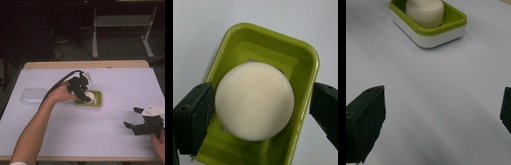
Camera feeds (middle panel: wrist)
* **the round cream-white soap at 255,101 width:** 6 cm
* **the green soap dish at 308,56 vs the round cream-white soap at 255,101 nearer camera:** the round cream-white soap
